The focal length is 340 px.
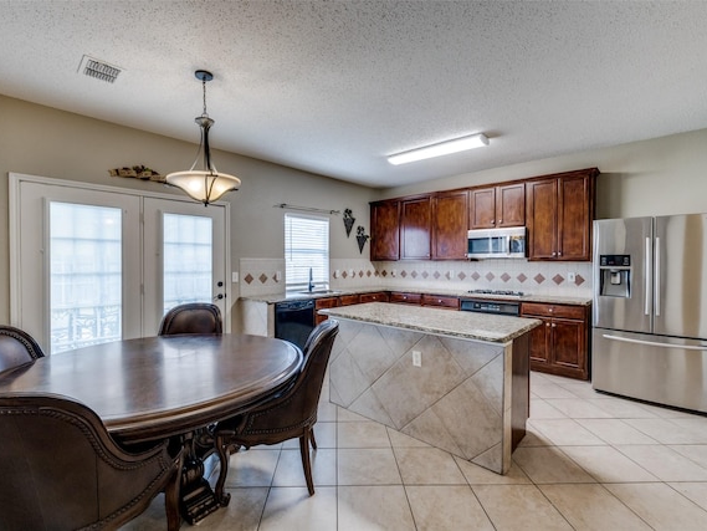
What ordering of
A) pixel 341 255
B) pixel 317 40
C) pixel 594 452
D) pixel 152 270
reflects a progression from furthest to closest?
pixel 341 255 → pixel 152 270 → pixel 594 452 → pixel 317 40

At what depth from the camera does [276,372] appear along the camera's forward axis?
5.69 ft

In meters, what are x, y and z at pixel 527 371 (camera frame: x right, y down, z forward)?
(1.28, 0.78, 2.56)

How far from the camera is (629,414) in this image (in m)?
2.99

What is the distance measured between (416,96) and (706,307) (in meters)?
2.99

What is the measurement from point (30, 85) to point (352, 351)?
10.5 ft

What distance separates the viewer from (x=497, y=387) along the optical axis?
2.11 meters

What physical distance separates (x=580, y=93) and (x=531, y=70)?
0.64 metres

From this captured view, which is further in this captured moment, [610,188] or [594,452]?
[610,188]

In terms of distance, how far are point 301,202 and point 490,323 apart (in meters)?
3.34

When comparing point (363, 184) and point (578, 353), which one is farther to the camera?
point (363, 184)

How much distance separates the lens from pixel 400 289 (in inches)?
224

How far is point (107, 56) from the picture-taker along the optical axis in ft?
6.90

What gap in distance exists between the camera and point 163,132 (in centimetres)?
341

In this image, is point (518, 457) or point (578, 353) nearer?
point (518, 457)

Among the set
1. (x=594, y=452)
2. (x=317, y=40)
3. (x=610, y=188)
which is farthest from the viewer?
(x=610, y=188)

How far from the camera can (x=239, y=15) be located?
178 cm

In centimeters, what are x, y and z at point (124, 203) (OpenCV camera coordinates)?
(-222, -60, 320)

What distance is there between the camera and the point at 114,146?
3.17m

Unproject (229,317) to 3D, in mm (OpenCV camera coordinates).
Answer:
(-1503, 630, 4030)

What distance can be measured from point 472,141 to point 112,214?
3.64 meters

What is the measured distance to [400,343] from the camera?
2.60 meters

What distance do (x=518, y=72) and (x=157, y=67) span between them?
2465mm
